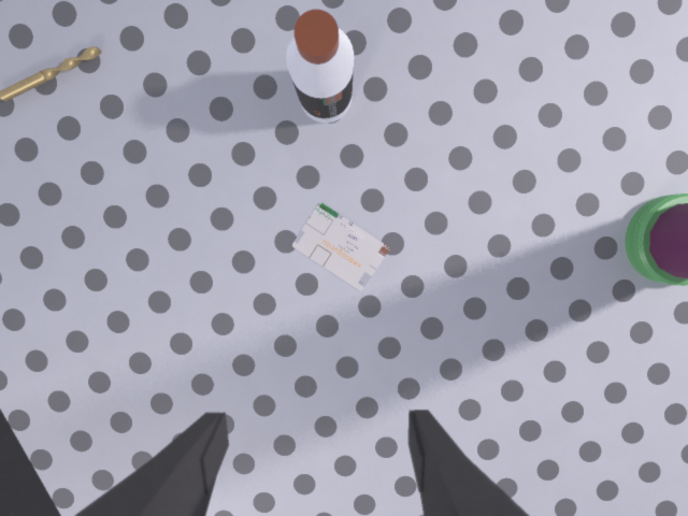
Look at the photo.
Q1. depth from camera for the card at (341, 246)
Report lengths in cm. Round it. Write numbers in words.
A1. Thirty-nine centimetres

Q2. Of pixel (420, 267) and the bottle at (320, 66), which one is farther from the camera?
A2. Pixel (420, 267)

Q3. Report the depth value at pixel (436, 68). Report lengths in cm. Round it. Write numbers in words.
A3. Thirty-seven centimetres

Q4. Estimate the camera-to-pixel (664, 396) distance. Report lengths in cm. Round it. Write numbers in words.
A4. Forty centimetres

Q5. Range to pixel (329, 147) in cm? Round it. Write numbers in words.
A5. Thirty-eight centimetres

